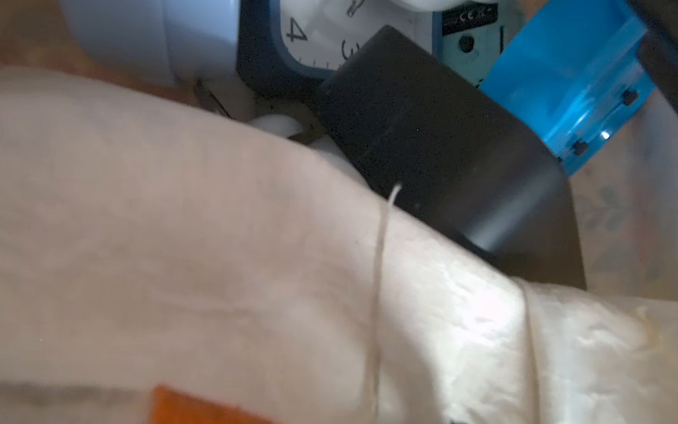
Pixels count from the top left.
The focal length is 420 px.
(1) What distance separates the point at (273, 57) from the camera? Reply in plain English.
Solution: Close to 17.2 cm.
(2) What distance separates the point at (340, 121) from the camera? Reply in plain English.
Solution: Close to 14.6 cm.
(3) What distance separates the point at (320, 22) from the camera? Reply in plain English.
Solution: Close to 19.3 cm.
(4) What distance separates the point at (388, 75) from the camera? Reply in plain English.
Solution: Close to 14.3 cm.
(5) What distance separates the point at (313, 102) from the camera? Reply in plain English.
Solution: Close to 15.8 cm.
